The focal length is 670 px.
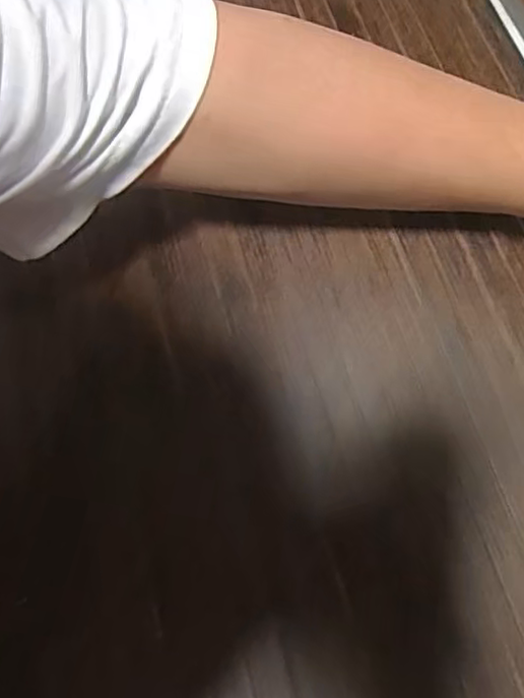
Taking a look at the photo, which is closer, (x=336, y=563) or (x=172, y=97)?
(x=172, y=97)

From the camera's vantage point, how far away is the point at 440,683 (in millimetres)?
289

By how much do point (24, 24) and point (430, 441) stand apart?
0.235 m

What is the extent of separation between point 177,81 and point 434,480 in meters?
0.199

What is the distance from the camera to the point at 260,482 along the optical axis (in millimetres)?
319

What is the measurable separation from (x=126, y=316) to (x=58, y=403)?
5.2cm

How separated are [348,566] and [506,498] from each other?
0.072 meters

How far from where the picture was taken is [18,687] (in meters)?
0.318

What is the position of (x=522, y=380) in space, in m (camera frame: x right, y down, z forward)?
(0.119, 0.013, 0.309)

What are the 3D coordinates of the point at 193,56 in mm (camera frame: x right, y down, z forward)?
(-24, -102, 220)

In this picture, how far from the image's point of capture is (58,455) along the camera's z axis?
13.37 inches

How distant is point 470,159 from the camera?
9.65 inches

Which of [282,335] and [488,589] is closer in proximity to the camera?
[488,589]

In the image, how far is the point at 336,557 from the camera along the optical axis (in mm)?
306

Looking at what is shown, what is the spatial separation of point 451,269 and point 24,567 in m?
0.236

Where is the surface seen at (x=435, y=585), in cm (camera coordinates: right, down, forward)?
(7.2, 9.2, 29.6)

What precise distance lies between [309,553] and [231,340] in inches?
3.84

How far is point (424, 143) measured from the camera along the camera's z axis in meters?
0.242

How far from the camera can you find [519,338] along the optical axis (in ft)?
1.024

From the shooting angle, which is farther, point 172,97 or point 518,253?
point 518,253

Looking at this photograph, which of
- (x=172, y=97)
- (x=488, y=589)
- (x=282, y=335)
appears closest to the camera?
(x=172, y=97)

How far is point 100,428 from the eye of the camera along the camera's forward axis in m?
0.340

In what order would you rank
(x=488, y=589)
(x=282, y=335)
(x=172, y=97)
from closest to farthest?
(x=172, y=97) < (x=488, y=589) < (x=282, y=335)
